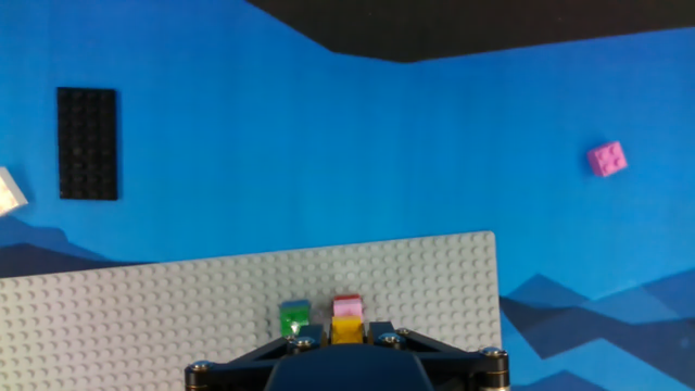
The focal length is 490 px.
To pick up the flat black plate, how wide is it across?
Best guess: 1.3 inches.
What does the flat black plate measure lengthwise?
Around 2.5 inches, longest side.
